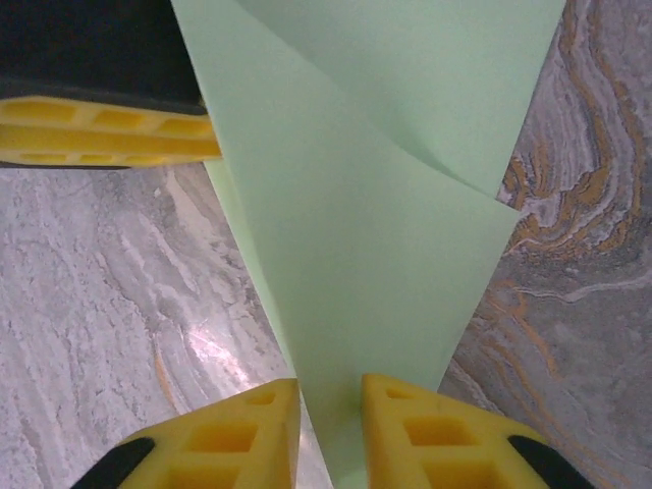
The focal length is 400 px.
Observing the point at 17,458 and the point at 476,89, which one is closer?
the point at 476,89

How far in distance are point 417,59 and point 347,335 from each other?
74 mm

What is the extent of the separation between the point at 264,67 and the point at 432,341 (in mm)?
76

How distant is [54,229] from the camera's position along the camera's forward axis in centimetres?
13.9

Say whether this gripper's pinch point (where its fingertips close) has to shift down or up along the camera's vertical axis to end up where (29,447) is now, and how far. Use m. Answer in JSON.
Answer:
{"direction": "down", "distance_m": 0.034}

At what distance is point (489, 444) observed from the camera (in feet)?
0.199

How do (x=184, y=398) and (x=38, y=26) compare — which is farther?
(x=184, y=398)

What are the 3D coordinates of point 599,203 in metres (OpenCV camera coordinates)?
(0.066, -0.010, 0.096)

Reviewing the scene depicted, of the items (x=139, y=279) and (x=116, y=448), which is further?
(x=139, y=279)

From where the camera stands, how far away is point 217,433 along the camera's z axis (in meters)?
0.071

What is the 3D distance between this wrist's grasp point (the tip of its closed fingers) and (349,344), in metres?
0.014

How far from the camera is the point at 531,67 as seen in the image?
10.1cm

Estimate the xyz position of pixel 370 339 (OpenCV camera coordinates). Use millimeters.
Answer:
(11, 24, 102)

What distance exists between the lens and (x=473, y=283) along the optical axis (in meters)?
0.100

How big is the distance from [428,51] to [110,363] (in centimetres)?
13.4

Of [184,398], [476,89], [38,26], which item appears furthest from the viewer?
[184,398]

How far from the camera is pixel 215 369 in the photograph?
0.119 metres

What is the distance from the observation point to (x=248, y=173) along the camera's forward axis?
0.091 metres

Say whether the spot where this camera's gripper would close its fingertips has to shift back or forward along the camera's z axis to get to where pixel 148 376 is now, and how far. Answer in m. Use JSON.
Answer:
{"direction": "forward", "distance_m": 0.032}

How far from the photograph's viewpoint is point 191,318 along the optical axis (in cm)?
12.2

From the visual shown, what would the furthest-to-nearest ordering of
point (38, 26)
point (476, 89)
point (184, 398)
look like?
point (184, 398) → point (476, 89) → point (38, 26)

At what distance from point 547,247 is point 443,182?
0.099ft

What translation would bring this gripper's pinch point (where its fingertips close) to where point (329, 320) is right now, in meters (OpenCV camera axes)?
(0.000, -0.016, 0.009)

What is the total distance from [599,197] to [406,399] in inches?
2.69

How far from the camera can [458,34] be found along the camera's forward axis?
10.1 cm

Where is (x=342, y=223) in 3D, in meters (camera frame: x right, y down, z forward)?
(0.004, -0.005, 0.100)
